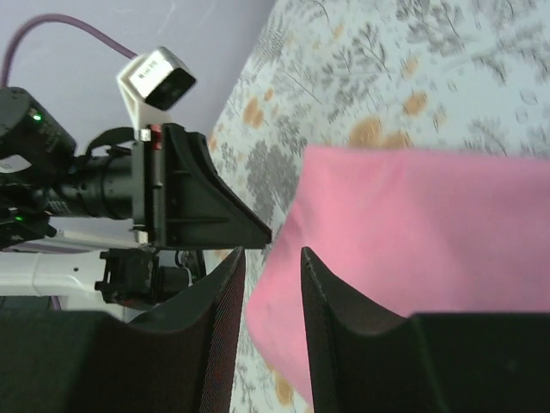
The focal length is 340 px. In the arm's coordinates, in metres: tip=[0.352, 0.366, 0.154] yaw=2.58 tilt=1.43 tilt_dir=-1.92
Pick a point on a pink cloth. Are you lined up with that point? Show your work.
Pink cloth: pixel (430, 231)
Where the gripper would land, going straight down: (431, 289)
Error right in the picture ≈ 0.009 m
Error up in the picture ≈ 0.035 m
Picture right, in the arm's axes = (cos(yaw), sin(yaw)) = (cos(2.58), sin(2.58)) = (-0.846, 0.533)
Picture up, in the arm's axes = (-sin(yaw), cos(yaw)) = (-0.533, -0.846)
Move = error right × picture right + error up × picture up = 0.009 × (-0.846, 0.533) + 0.035 × (-0.533, -0.846) = (-0.026, -0.025) m
Target = tip + move = (0.352, 0.366) + (-0.026, -0.025) = (0.326, 0.341) m
Distance to move = √((-0.026)² + (-0.025)²) = 0.036 m
Lined up (within 0.02 m)? 0.036 ≥ 0.02, so no
